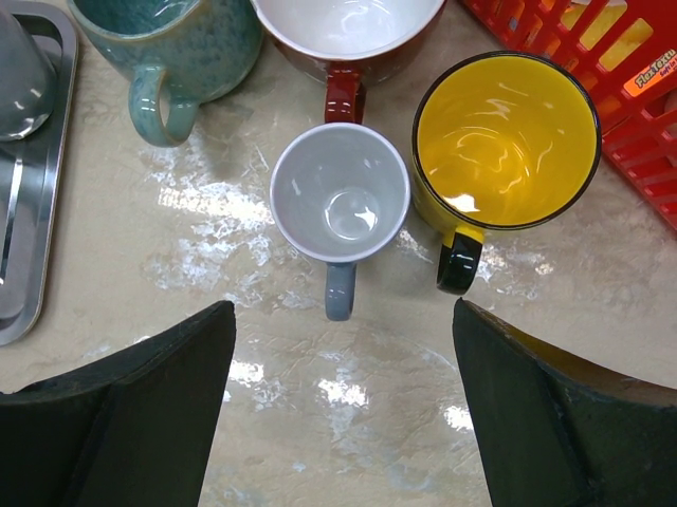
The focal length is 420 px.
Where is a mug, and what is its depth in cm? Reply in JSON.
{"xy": [506, 136], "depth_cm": 26.0}
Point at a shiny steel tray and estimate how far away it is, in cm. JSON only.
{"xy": [29, 161], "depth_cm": 31.4}
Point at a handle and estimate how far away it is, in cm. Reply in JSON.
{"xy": [149, 78], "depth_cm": 23.4}
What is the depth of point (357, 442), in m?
0.280
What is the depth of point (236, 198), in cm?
29.8
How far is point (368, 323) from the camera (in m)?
0.284
